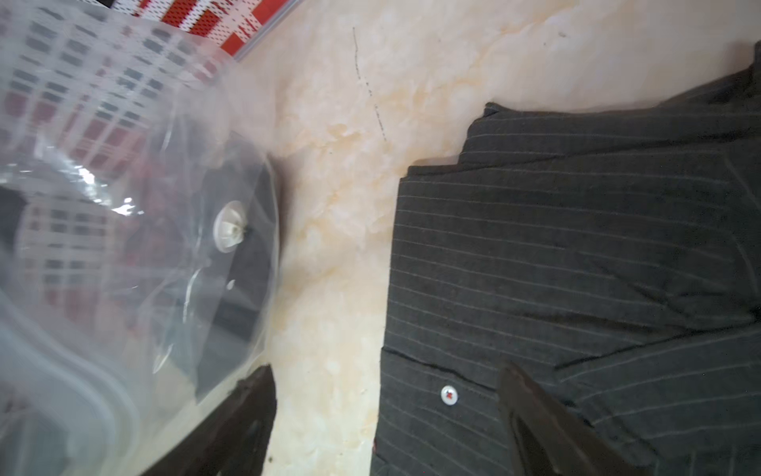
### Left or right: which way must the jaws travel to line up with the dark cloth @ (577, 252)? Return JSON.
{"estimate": "right"}

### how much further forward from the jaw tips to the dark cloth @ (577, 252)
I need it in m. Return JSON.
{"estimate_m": 0.077}

